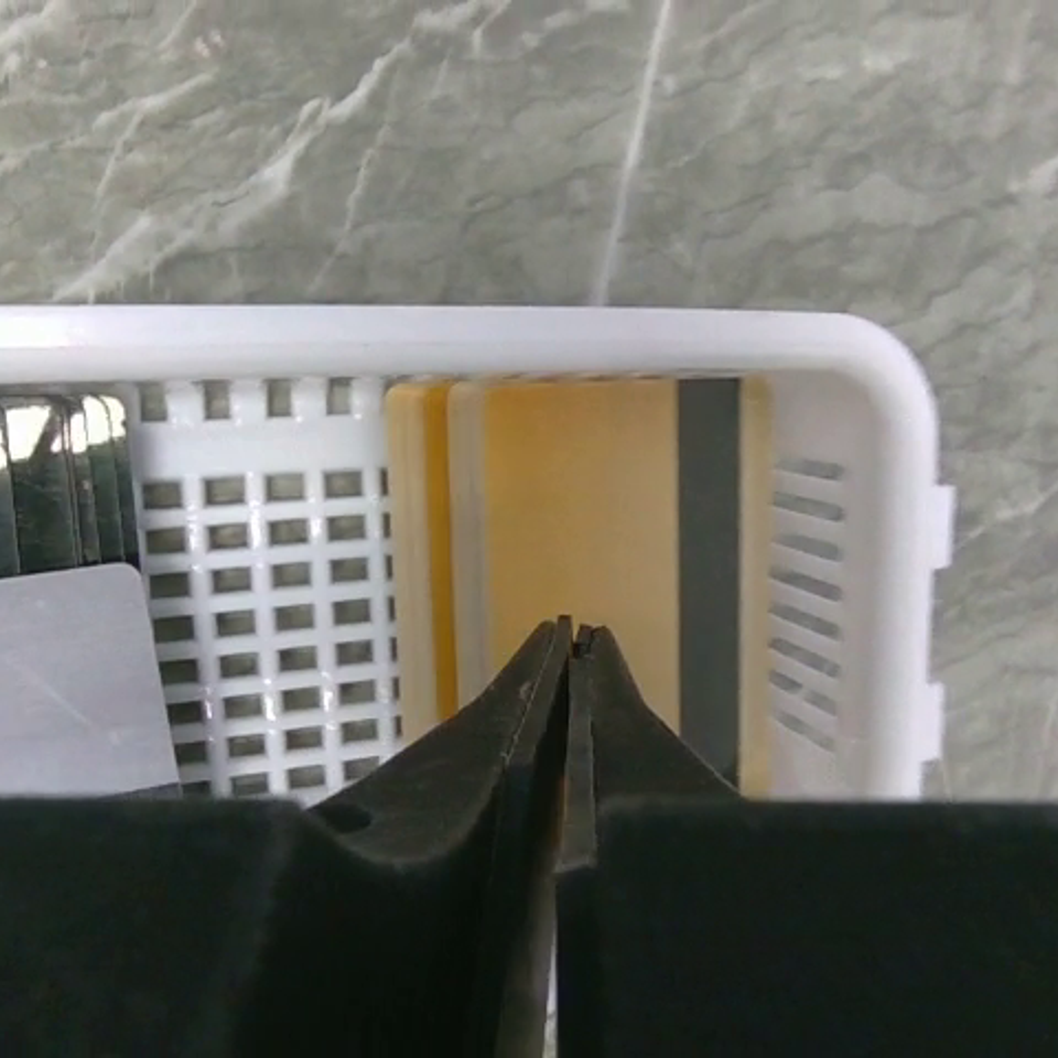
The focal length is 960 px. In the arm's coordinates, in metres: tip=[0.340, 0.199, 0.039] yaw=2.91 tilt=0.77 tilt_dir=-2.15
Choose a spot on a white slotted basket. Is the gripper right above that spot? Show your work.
White slotted basket: at (236, 638)
Spot straight below the gripper: (521, 597)
Offset right in the picture: about -0.051 m
Offset up in the picture: about -0.003 m
Picture right, in the arm's axes = (cos(yaw), sin(yaw)) = (cos(2.91), sin(2.91)) = (-0.973, 0.230)
Picture up, in the arm's axes = (-sin(yaw), cos(yaw)) = (-0.230, -0.973)
Move = offset right * picture right + offset up * picture up = -0.051 * (-0.973, 0.230) + (-0.003) * (-0.230, -0.973) = (0.050, -0.009) m
Target = tip + move = (0.340, 0.199) + (0.050, -0.009) = (0.390, 0.190) m
Distance to move = sqrt(0.050^2 + (-0.009)^2) = 0.051 m
Lined up (within 0.02 m)? 0.051 >= 0.02, so no
